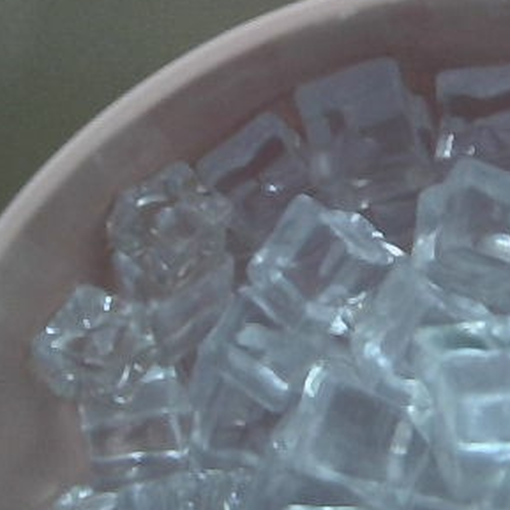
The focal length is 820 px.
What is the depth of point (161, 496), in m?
0.172
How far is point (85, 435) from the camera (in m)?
0.177
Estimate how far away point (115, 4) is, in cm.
21.3
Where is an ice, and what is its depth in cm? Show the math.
Pixel: (94, 346)
Edges: (57, 394), (133, 301)
Apparent span = √((133 - 57)² + (394 - 301)²) = 120 px
Actual span ≈ 2.5 cm
Distance from the camera = focal length · actual span / apparent span = 820 · 2.5 / 120 = 17.1 cm
